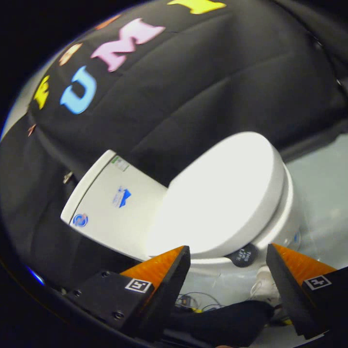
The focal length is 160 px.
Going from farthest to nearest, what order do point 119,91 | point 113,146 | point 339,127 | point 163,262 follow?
1. point 113,146
2. point 119,91
3. point 339,127
4. point 163,262

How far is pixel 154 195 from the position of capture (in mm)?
655

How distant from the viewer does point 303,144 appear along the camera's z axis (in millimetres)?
550

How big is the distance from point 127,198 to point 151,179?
6.35 inches

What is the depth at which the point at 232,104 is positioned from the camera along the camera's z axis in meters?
0.579

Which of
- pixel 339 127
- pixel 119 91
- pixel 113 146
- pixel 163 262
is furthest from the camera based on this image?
pixel 113 146

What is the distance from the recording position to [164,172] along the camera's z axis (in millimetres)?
985

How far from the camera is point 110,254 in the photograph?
1111 millimetres

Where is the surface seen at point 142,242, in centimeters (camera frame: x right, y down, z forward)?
(-12.8, 25.7, 49.6)

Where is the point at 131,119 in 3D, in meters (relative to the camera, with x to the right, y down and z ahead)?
(-0.244, -0.319, 0.780)

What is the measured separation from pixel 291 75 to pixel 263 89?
152 millimetres

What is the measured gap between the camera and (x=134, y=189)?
0.613 m

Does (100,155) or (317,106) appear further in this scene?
(100,155)

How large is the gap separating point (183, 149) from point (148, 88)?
0.400 meters

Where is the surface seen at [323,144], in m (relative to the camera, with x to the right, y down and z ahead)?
(0.668, -0.176, 0.482)

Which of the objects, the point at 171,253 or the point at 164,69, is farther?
the point at 164,69

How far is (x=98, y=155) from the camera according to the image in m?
1.057

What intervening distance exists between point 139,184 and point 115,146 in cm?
45.1

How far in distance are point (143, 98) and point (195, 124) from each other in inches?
11.79

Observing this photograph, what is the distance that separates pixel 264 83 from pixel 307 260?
2.229 feet

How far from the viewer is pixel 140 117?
75.6 centimetres

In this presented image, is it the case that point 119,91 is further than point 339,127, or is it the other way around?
point 119,91

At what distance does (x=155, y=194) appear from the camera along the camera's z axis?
66.1 cm
